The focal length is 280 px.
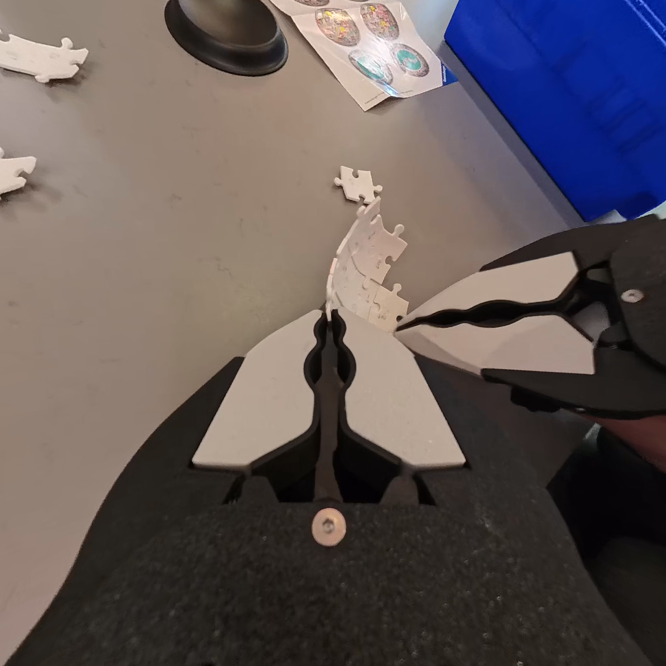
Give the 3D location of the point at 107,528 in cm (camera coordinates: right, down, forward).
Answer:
(-4.2, 3.7, 5.2)

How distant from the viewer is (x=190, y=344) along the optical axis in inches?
5.80

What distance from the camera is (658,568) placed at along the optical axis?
0.15 m

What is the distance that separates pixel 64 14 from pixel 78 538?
31.1cm

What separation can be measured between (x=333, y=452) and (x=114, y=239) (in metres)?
0.17

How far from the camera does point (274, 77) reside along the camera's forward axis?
0.22 m

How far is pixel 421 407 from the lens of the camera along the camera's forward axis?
77mm

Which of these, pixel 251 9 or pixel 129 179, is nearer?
pixel 129 179

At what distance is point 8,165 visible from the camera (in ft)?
0.47

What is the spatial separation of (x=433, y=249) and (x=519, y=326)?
0.350 feet

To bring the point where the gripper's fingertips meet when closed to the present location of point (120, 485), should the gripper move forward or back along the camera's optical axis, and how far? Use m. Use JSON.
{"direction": "back", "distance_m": 0.084}

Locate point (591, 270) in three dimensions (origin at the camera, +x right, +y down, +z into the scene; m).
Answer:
(0.118, -0.029, 0.127)

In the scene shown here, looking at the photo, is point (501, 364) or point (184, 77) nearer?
point (501, 364)

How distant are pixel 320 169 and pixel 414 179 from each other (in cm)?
8.3

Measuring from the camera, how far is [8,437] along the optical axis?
116 mm

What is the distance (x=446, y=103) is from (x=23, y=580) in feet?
1.44

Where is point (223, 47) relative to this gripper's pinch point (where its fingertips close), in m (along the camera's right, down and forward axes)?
(-0.078, -0.198, 0.060)

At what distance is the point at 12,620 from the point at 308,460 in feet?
0.44

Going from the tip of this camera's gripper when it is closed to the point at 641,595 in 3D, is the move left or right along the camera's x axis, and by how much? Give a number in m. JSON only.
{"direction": "right", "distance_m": 0.161}

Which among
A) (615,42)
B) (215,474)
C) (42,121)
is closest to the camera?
(215,474)

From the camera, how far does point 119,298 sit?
0.14 metres

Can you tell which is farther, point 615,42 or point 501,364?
point 615,42

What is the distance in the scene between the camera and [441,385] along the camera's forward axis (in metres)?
0.08

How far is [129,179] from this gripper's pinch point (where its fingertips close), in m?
0.14

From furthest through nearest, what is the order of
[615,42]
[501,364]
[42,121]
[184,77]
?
[615,42]
[184,77]
[42,121]
[501,364]

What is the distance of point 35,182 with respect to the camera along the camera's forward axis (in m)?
0.15

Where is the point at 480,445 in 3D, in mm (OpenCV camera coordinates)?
(35, 27, 67)
